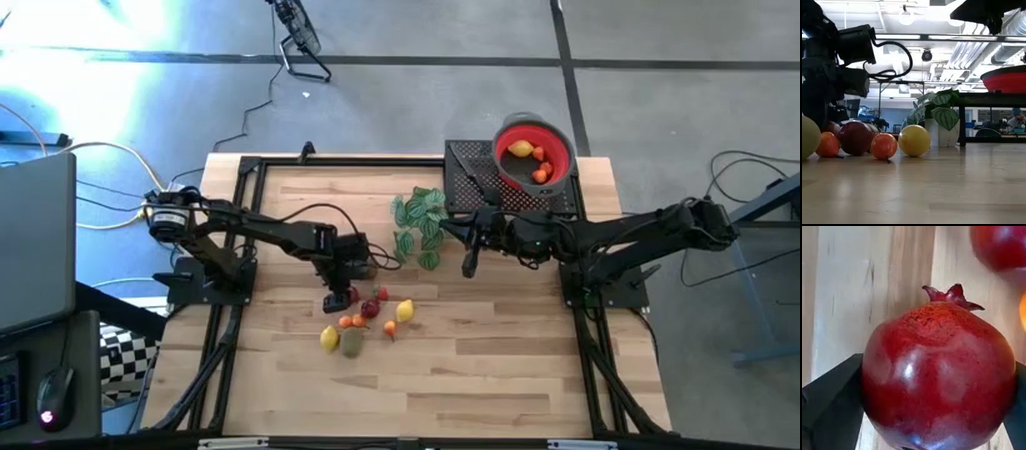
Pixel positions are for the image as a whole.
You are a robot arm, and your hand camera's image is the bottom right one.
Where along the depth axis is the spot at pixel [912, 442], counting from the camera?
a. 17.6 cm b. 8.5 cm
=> b
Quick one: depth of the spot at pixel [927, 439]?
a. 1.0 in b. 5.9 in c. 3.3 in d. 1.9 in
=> c
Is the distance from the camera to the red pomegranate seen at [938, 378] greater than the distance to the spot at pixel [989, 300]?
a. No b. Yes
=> a
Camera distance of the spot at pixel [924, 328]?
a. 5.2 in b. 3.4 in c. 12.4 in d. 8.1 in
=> b
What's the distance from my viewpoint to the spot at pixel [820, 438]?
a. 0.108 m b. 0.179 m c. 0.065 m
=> c
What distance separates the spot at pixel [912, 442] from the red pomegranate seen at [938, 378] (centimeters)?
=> 2.0 cm
